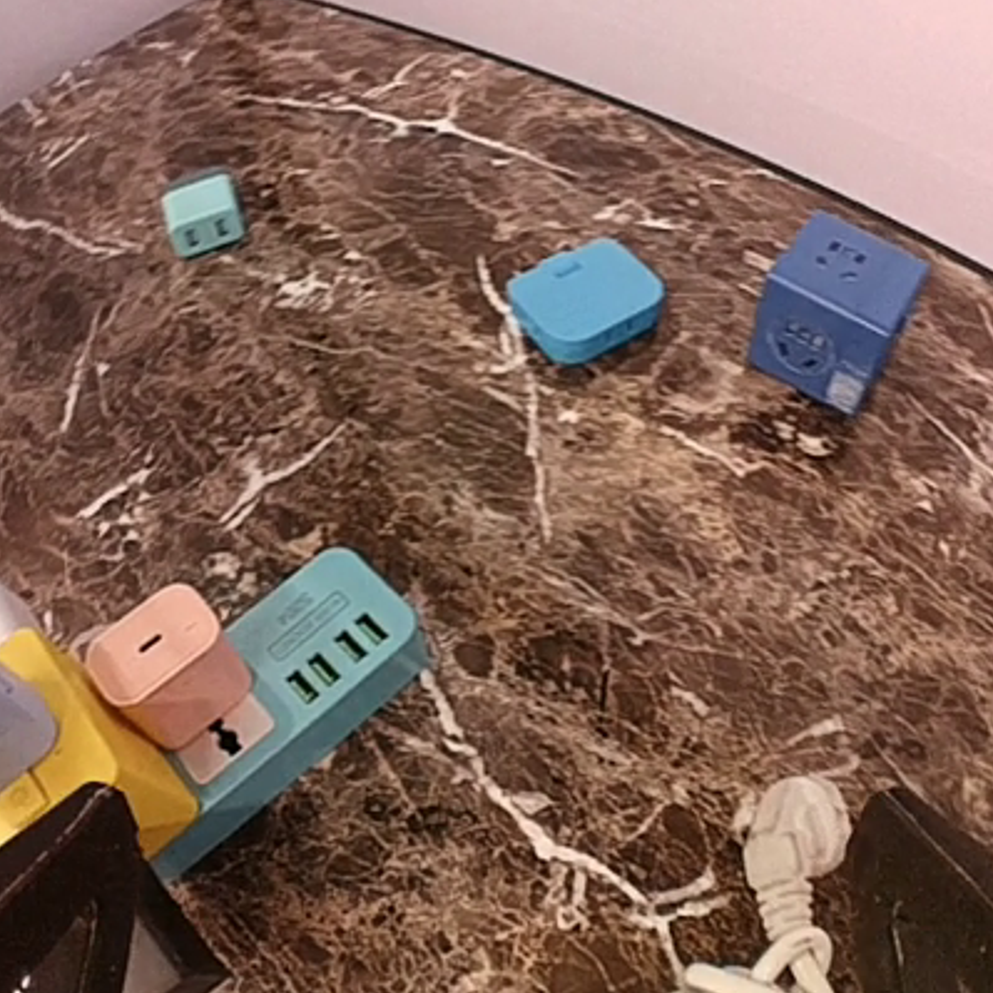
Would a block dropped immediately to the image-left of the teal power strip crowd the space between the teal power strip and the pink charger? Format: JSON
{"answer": "yes"}

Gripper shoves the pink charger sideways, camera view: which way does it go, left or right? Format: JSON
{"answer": "left"}

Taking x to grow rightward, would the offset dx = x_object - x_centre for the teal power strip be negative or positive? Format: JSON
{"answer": "negative"}

